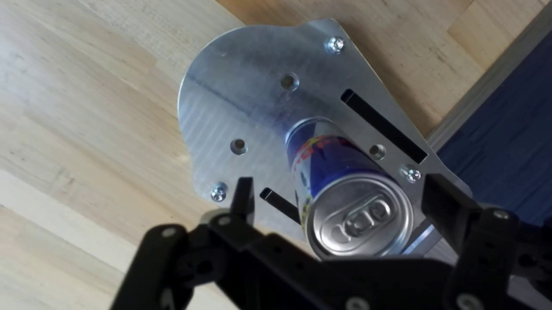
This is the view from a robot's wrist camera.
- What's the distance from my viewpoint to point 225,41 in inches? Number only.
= 9.9
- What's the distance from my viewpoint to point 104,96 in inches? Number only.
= 10.4
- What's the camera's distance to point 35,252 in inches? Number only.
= 11.9
